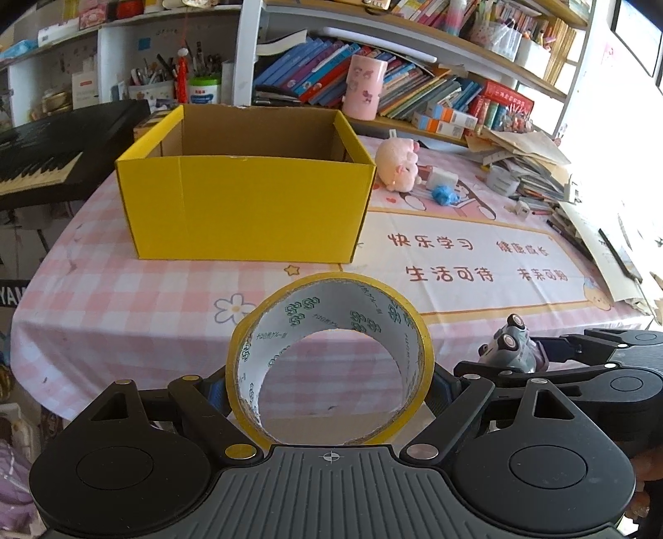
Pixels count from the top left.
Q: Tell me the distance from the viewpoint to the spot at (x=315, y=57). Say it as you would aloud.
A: Sixty centimetres.
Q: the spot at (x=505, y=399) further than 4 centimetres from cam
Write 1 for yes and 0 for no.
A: 1
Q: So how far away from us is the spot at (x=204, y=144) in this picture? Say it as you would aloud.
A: Thirty-nine centimetres.
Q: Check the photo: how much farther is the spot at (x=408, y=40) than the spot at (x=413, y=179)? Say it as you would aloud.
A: Eighteen centimetres.
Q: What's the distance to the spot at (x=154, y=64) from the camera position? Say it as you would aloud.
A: Sixty centimetres.
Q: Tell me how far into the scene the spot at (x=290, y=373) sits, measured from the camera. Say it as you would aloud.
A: Twenty-eight centimetres.
